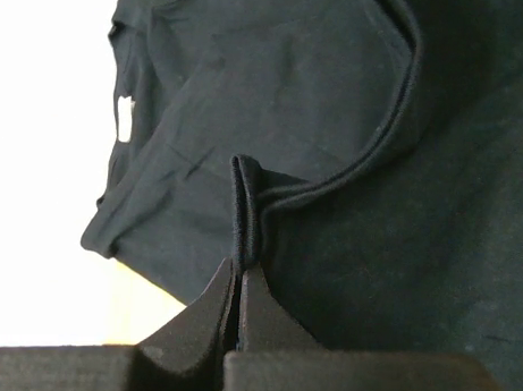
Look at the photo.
5 inches forward along the gripper axis — would that still leave it short of the white label?
a: No
b: Yes

b: Yes

Estimate the left/right move needed to align the gripper with the white label.
a: left by 4 inches
b: right by 4 inches

a: left by 4 inches

Tell me the sideways distance I'd have to cover to line up with the black cloth at pixel (x=470, y=241).
a: right by 4 inches
b: left by 4 inches

a: right by 4 inches

